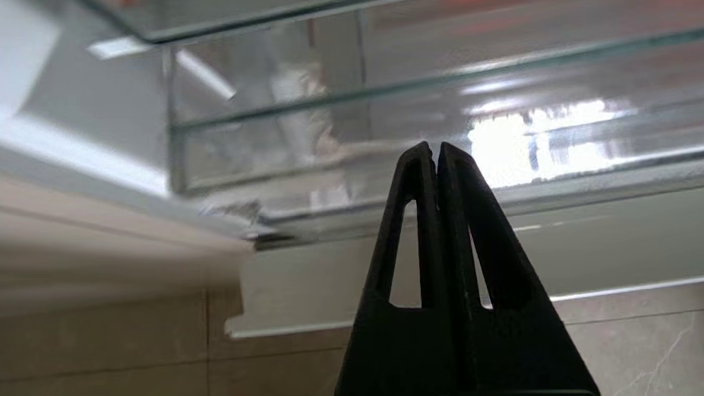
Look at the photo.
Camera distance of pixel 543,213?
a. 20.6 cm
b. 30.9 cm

b.

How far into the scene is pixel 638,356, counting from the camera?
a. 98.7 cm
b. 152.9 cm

a.

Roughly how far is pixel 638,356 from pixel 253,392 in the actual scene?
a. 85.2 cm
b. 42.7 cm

a.

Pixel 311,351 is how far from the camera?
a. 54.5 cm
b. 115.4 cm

b.

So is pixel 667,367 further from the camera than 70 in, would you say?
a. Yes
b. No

b.

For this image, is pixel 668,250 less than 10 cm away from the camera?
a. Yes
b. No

b.

